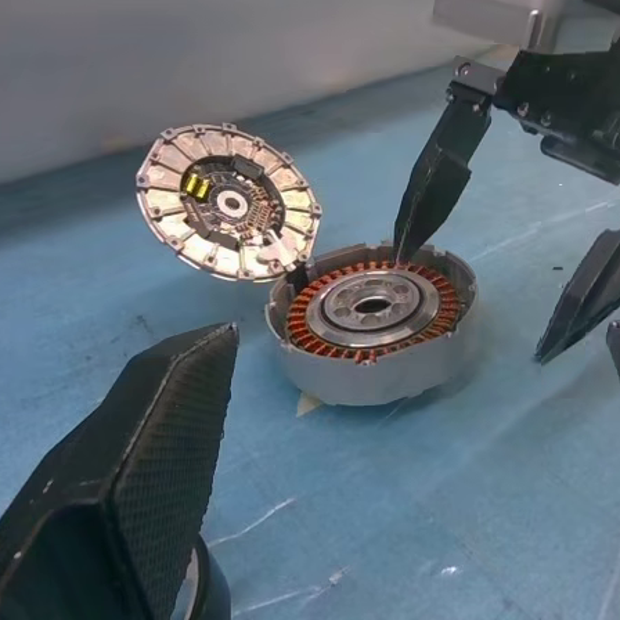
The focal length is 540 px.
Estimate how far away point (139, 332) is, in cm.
30.1
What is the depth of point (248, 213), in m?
0.273
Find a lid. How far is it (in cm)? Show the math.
Position in the image: (223, 198)
Opposite edges: (143, 161), (313, 246)
Span in pixels = √((313 - 143)² + (246 - 161)²) = 190 px
True span ≈ 9.0 cm
Distance from the camera = focal length × true span / span in pixels = 540 × 9.0 / 190 = 25.6 cm
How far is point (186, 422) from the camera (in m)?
0.078
